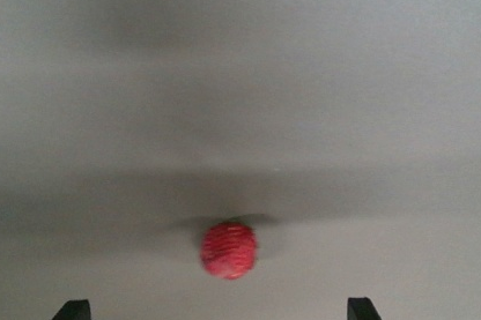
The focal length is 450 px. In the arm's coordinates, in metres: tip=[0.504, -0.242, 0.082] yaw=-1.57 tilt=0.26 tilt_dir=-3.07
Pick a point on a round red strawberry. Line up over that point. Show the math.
Round red strawberry: at (228, 250)
Spot straight below the gripper: (225, 193)
Gap right in the image ≈ 0.001 m
Gap up in the image ≈ -0.020 m
Image right, in the arm's axes = (cos(yaw), sin(yaw)) = (cos(-1.57), sin(-1.57)) = (0.001, -1.000)
Image up, in the arm's axes = (-sin(yaw), cos(yaw)) = (1.000, 0.001)
Move = gap right × image right + gap up × image up = 0.001 × (0.001, -1.000) + (-0.020) × (1.000, 0.001) = (-0.020, -0.001) m
New position = tip + move = (0.504, -0.242) + (-0.020, -0.001) = (0.484, -0.243) m
Length of the move = √((-0.020)² + (-0.001)²) = 0.02002 m
Lined up before the move (within 0.02 m)? 0.02002 ≥ 0.02, so no
